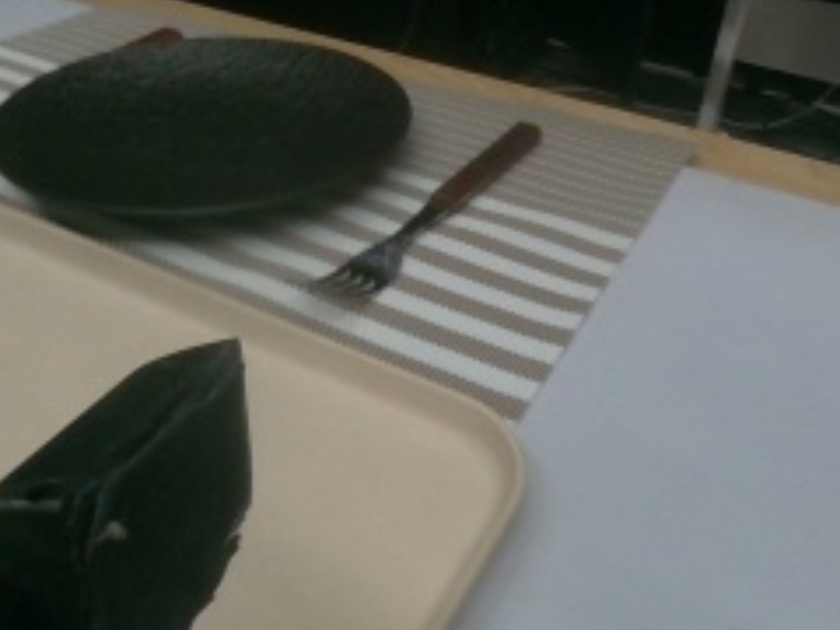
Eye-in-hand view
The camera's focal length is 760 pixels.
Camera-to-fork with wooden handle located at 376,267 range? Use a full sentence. The scene depth at the fork with wooden handle located at 376,267 is 13.0 inches.
